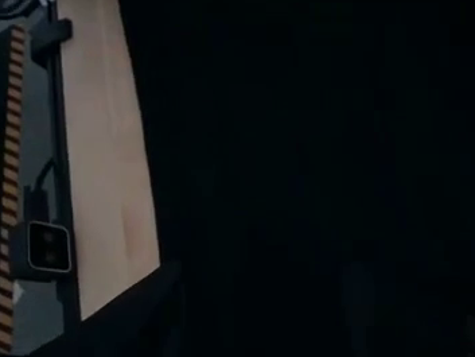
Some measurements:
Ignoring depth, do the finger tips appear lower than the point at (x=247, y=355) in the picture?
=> no
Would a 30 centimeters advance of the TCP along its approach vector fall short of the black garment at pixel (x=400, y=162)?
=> no
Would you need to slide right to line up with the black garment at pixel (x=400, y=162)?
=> yes
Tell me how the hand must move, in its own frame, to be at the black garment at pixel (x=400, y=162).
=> 10.9 centimeters right; 2.3 centimeters down; 19.7 centimeters forward
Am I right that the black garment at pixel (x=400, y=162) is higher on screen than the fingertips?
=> yes
